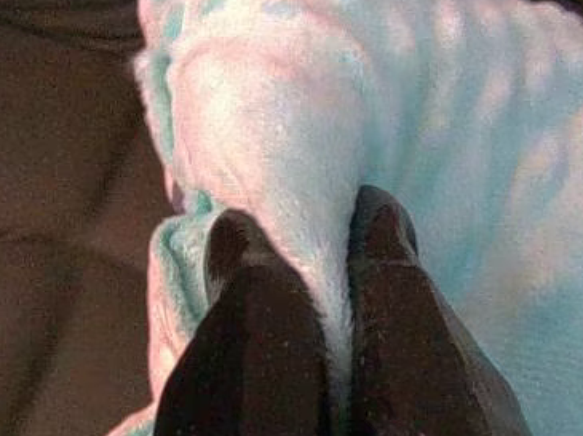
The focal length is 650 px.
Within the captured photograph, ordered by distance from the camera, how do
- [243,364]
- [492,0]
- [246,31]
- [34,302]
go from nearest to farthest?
1. [243,364]
2. [246,31]
3. [492,0]
4. [34,302]

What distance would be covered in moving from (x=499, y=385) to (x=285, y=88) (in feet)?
0.167

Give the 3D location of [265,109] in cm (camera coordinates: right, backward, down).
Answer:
(-0.4, -9.2, -1.6)

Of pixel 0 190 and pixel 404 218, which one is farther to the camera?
pixel 0 190

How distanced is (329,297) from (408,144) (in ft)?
0.182

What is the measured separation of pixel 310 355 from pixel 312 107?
4.3 centimetres

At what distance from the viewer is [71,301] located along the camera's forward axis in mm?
478

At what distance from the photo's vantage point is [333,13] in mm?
120

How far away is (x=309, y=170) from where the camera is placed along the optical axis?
0.284 feet

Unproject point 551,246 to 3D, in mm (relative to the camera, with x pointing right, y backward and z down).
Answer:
(49, -122, 5)

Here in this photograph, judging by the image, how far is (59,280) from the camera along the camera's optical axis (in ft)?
1.598

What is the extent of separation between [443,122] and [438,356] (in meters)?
0.073

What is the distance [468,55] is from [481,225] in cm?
3.9

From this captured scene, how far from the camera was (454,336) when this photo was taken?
67 mm

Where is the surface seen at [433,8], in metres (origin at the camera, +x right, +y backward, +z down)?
(0.031, -0.142, -0.046)

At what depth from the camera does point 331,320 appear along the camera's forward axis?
71 millimetres

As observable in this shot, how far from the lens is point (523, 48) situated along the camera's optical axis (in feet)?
0.490

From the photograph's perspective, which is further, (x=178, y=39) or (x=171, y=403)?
(x=178, y=39)

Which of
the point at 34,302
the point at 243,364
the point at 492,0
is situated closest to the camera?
the point at 243,364

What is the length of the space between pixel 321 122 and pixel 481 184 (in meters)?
0.047

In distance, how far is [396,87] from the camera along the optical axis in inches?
4.72

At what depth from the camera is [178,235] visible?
0.108m

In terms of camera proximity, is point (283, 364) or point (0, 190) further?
point (0, 190)
